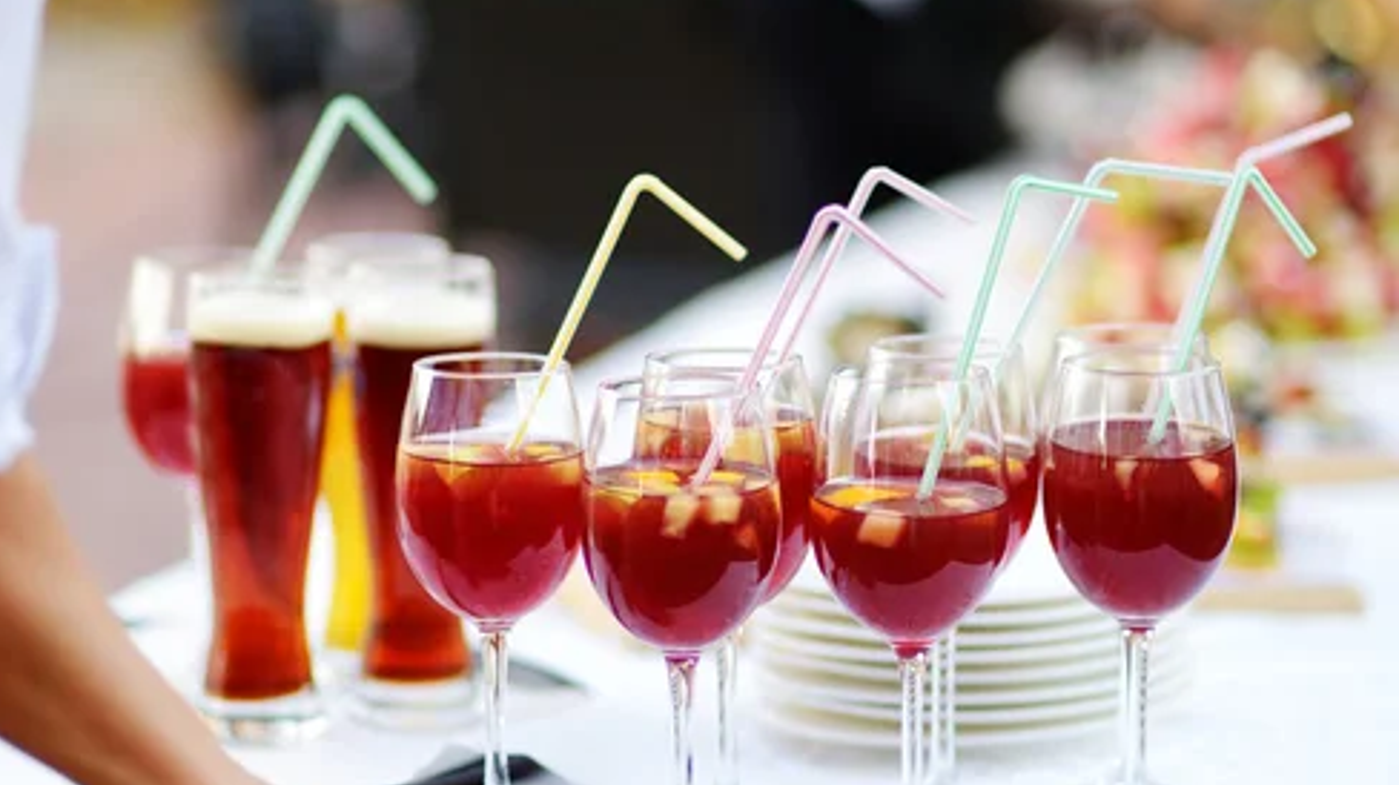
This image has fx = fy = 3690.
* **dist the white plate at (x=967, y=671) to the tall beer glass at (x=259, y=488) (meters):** 0.32
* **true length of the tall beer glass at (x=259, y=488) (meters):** 0.20
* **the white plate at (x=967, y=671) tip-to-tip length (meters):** 0.18
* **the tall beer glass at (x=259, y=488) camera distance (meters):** 1.65
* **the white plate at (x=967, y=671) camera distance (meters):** 1.61
